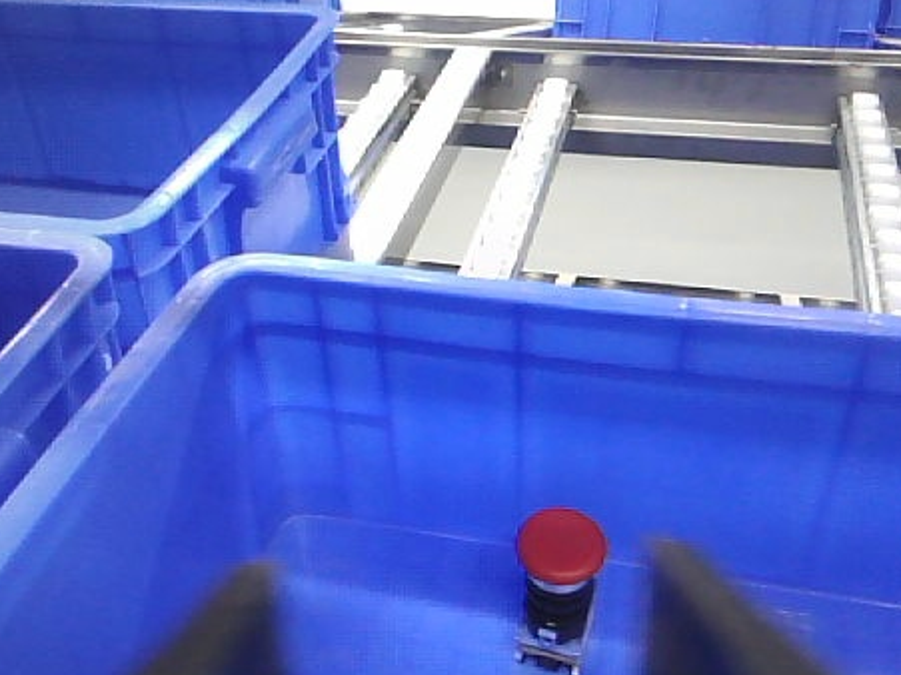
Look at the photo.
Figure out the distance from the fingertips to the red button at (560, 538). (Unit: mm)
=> 315
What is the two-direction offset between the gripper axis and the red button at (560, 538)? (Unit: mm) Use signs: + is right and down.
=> (46, 152)
